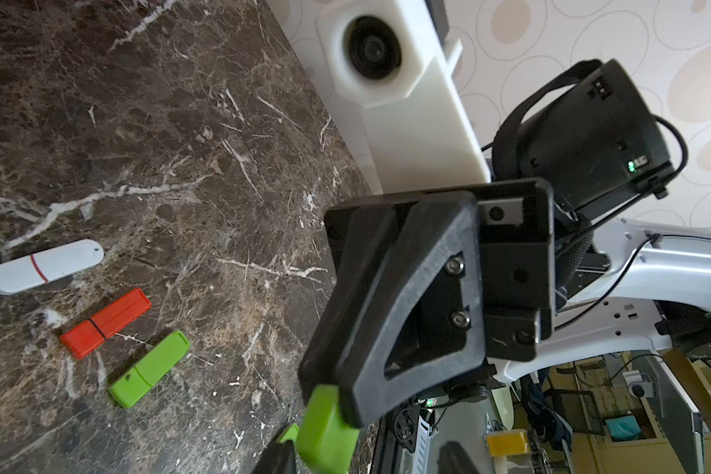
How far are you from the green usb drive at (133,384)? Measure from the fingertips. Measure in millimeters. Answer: ~210 millimeters
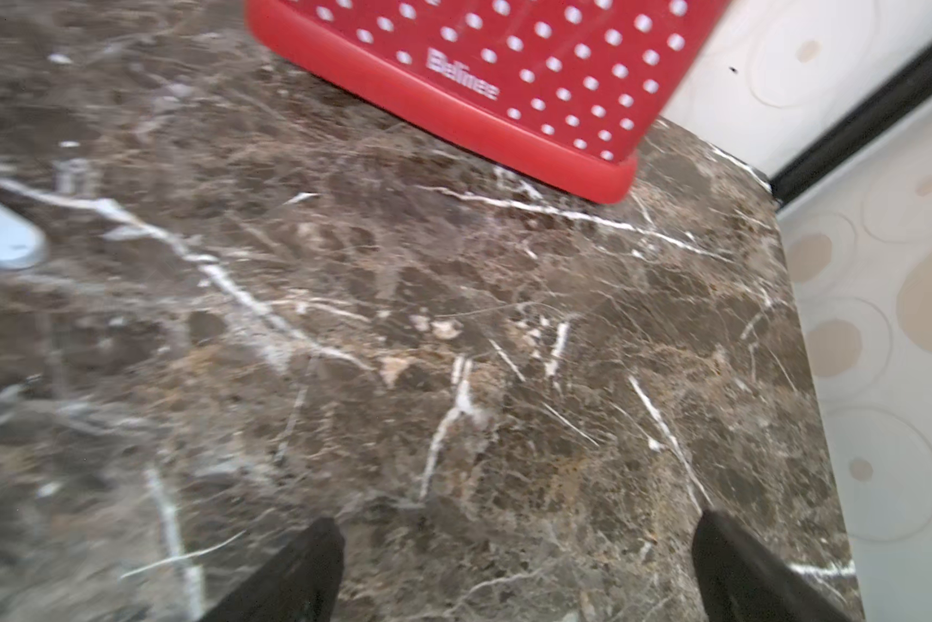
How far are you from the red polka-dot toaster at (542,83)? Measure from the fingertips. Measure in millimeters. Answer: ~225 millimeters
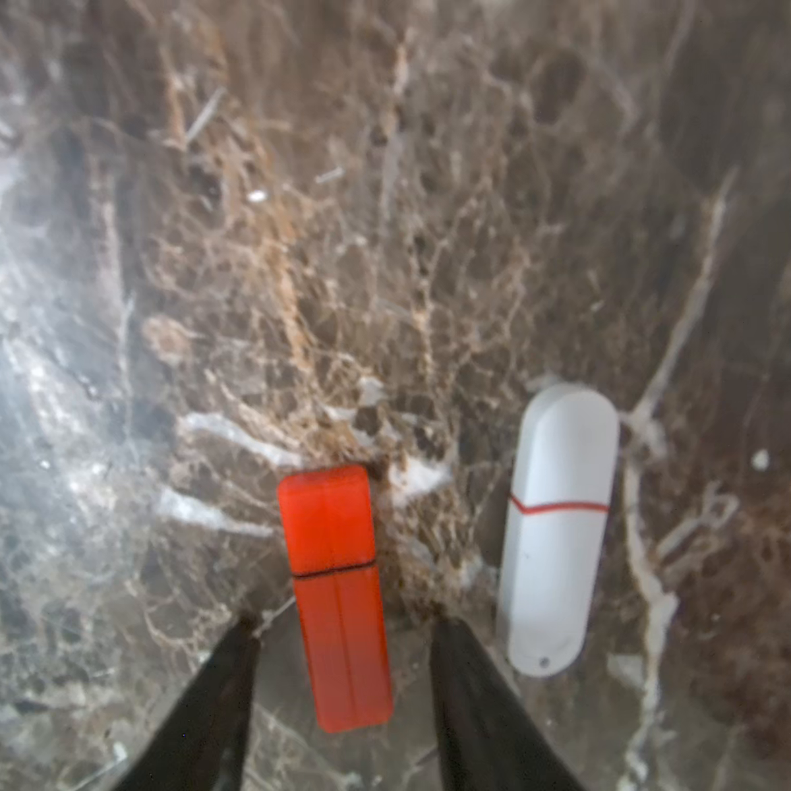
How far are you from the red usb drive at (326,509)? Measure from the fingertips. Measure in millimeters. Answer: ~33 millimeters
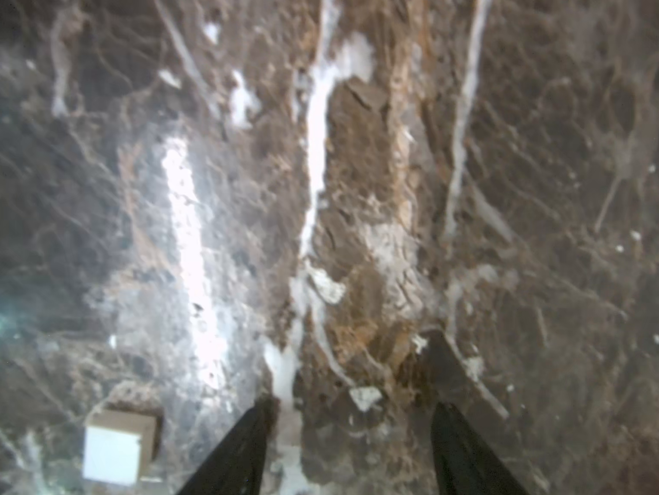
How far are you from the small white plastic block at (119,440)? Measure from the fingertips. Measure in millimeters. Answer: ~77 millimeters
